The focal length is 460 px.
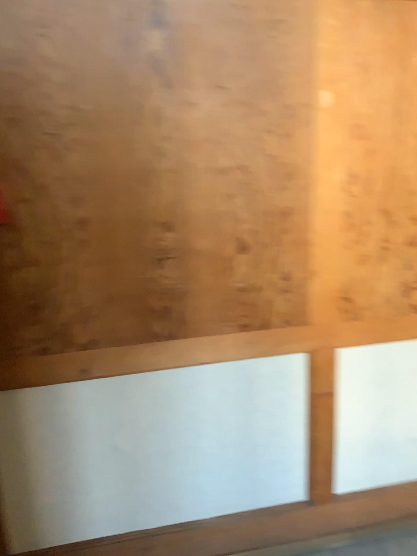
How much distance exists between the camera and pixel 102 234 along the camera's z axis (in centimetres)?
150

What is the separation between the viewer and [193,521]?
1.82 meters

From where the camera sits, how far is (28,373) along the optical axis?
60.9 inches

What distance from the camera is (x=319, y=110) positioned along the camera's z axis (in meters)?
1.56

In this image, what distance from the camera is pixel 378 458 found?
197cm

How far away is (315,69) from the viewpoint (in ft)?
5.03

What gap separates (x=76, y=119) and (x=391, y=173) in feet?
3.62

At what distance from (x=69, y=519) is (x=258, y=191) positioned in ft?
4.52

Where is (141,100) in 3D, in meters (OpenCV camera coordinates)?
(-0.21, -0.53, 1.43)

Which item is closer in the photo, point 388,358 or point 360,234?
point 360,234

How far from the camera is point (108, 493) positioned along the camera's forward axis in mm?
1729

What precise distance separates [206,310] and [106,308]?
1.13 feet

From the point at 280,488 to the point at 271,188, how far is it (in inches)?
47.8

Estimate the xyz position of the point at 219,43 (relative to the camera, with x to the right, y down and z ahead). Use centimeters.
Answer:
(4, -71, 145)

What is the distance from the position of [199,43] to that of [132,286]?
802 mm

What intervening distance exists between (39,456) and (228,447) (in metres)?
0.70

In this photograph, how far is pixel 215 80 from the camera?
4.82 feet

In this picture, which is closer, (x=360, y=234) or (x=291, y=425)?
(x=360, y=234)

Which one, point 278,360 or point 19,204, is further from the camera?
point 278,360

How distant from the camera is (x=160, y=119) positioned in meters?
1.46

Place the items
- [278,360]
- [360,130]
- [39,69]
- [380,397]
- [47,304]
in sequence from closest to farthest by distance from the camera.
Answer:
[39,69] → [47,304] → [360,130] → [278,360] → [380,397]

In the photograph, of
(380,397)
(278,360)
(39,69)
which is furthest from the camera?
(380,397)

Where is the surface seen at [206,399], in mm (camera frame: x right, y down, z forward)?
(-5, 479, 1734)
